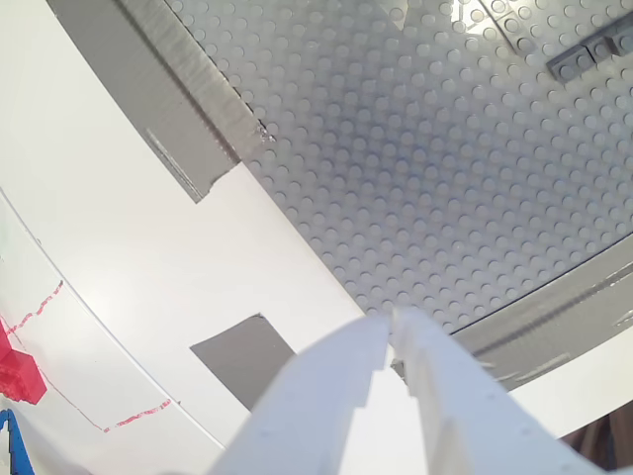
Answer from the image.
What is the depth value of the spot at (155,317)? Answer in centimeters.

approximately 25.9 cm

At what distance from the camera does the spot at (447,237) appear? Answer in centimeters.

approximately 21.4 cm

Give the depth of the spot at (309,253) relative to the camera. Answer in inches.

approximately 9.1 in

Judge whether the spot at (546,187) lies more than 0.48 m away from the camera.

no

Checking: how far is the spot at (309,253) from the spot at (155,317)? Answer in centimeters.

approximately 9.4 cm

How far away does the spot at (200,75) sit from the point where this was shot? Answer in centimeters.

approximately 20.1 cm

